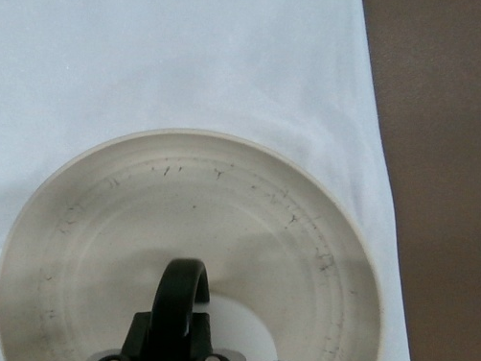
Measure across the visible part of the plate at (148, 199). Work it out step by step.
True span ≈ 21.9 cm
Edge pixels: (5, 244), (375, 274)
Span in pixels = √((375 - 5)² + (274 - 244)²) = 371 px
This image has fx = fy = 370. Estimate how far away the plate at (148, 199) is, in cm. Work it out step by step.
Depth = focal length × true span / span in pixels = 370 × 21.9 / 371 = 21.8 cm
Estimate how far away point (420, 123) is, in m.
0.212
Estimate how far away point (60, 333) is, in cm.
23.8
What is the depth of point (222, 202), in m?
0.219
